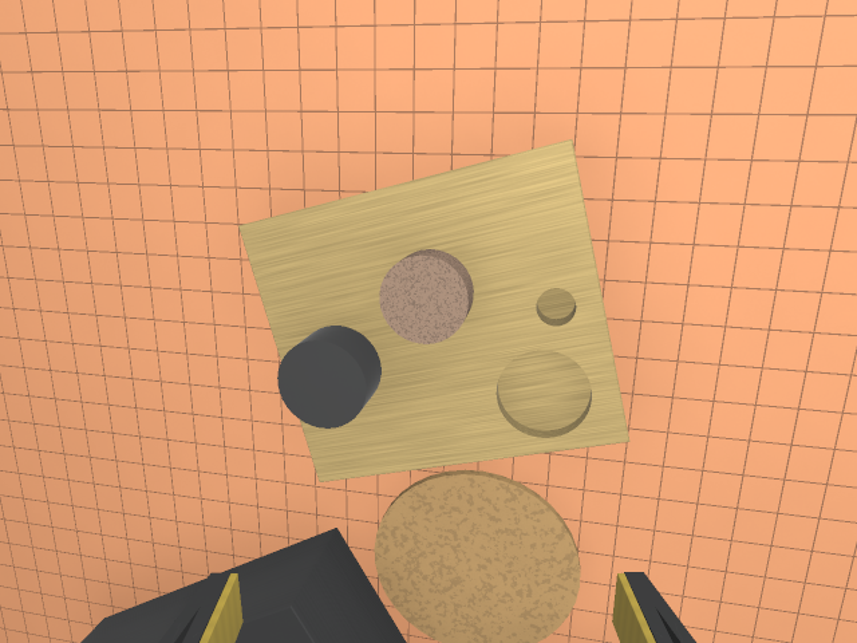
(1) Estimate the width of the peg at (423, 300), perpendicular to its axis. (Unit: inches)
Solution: 1.3
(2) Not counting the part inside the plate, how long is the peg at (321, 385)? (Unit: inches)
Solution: 0.8
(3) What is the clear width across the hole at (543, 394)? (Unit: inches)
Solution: 1.4
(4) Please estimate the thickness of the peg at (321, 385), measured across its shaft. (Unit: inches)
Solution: 1.4
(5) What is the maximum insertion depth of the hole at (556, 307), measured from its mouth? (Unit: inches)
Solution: 0.4
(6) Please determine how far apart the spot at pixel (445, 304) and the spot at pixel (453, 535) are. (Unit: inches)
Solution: 4.8
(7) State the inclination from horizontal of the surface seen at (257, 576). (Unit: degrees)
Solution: 90
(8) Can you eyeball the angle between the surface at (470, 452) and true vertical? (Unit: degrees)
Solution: 90
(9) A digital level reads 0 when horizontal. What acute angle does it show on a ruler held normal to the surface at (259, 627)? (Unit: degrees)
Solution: 90
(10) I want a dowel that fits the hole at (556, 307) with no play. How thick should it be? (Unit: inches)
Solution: 0.6
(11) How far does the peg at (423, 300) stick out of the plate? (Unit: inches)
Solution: 0.6
